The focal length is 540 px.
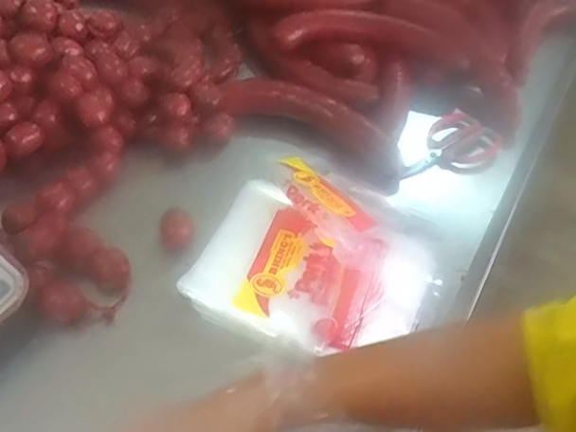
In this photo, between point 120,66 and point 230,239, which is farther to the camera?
point 120,66

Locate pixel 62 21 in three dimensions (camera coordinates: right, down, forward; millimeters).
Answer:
(-243, -210, 584)

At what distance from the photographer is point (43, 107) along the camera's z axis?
56.8 cm

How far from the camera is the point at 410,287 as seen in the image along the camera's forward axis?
51.8cm

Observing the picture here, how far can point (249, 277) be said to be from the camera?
1.643ft

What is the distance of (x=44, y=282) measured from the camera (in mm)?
467

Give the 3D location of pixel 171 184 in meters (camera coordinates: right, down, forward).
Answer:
(-0.130, -0.036, 0.608)

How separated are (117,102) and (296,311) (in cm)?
31.5

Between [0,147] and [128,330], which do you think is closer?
[128,330]

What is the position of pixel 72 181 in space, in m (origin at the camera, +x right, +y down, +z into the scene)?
(-0.220, -0.035, 0.552)

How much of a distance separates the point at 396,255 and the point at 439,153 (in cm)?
17.4

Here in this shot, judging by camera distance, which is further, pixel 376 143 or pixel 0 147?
pixel 376 143

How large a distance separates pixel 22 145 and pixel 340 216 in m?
0.333

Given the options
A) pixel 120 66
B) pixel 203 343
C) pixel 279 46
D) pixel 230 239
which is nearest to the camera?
pixel 203 343

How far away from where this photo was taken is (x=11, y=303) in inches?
16.87

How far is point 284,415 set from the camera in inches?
13.03

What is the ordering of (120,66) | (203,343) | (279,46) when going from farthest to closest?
(279,46), (120,66), (203,343)

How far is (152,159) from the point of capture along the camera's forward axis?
2.042 ft

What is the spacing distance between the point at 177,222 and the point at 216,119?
147 millimetres

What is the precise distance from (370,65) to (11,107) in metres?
0.409

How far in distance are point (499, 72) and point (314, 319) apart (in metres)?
0.415

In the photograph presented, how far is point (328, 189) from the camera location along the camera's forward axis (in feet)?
1.847

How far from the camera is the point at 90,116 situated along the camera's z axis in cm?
56.1
